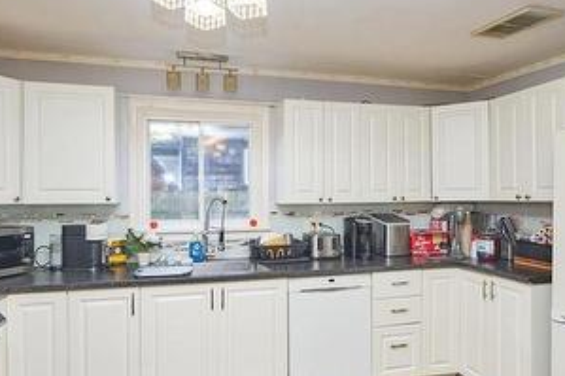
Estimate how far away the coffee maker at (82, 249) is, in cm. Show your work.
Edge pixels: (82, 223), (82, 269)
Real size ≈ 30.7 cm
Size in the image = 269 - 223 = 46 px
Focal length ≈ 420 px
Distance from the camera = focal length * real size / size in the image = 420 * 30.7 / 46 = 280.3 cm
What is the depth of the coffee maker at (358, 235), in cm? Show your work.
Edge pixels: (357, 215), (357, 259)
Real size ≈ 35.7 cm
Size in the image = 259 - 215 = 44 px
Distance from the camera = focal length * real size / size in the image = 420 * 35.7 / 44 = 340.8 cm
